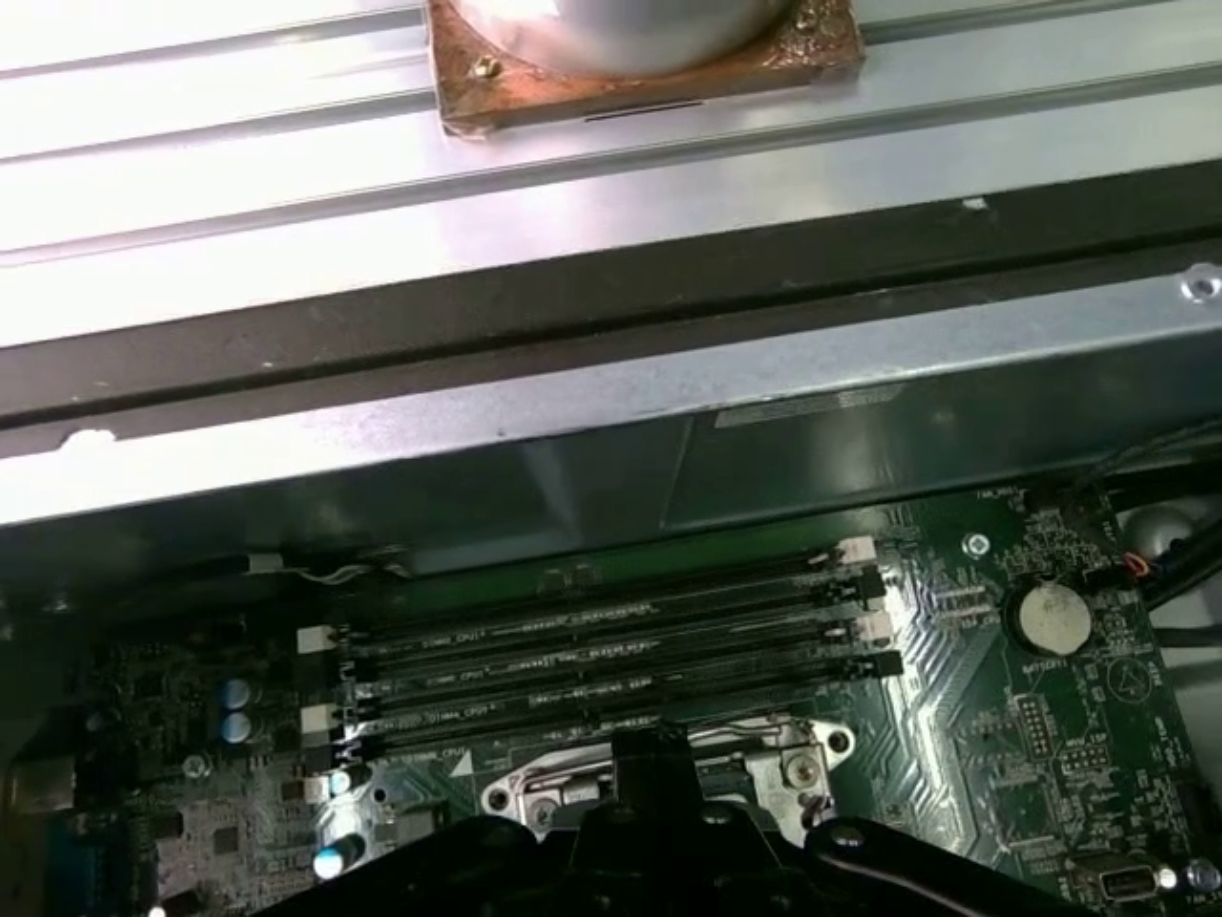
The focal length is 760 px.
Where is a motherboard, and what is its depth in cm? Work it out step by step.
Position in the image: (936, 669)
Opposite edges: (82, 703), (1174, 700)
Span in pixels = √((1174 - 82)² + (703 - 700)²) = 1092 px
Physical span ≈ 30.5 cm
Depth = focal length · physical span / span in pixels = 760 · 30.5 / 1092 = 21.2 cm
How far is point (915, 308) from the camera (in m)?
0.078
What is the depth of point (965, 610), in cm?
21.6
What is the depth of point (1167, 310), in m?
0.078
